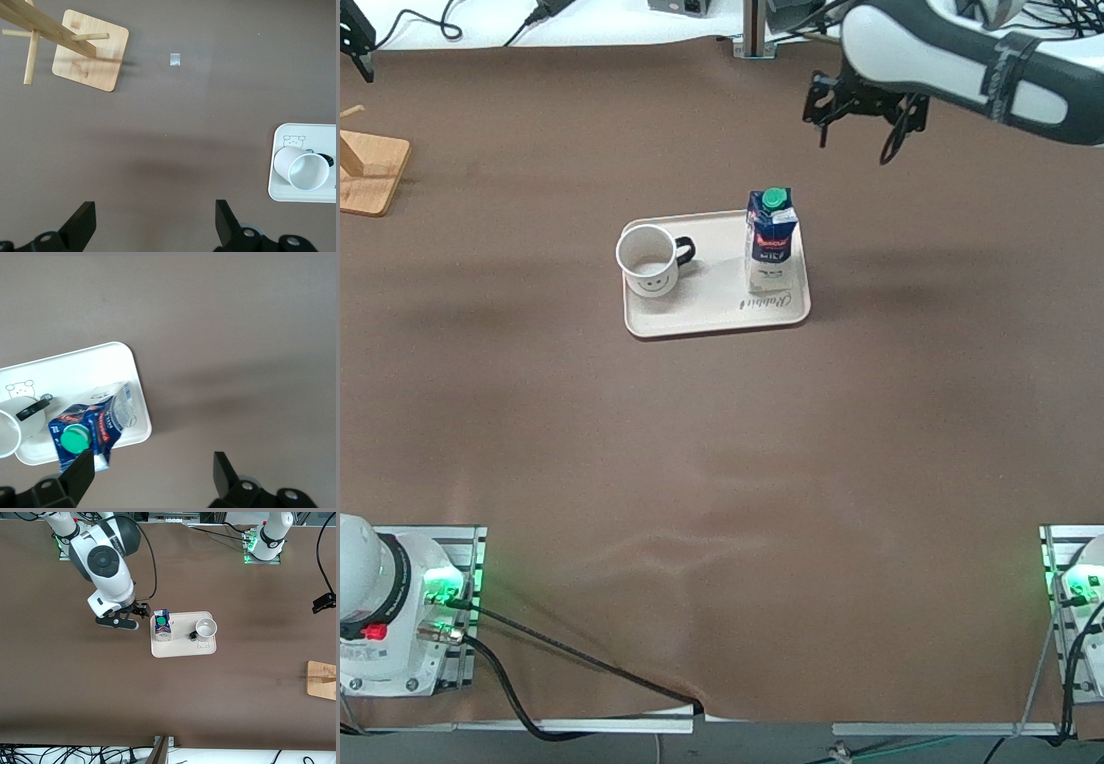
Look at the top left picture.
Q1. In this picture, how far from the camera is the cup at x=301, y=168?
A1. 54.8cm

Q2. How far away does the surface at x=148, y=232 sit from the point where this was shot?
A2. 58.8cm

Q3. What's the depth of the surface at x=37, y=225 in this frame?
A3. 58.3cm

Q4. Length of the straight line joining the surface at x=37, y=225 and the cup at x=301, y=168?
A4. 76.0cm

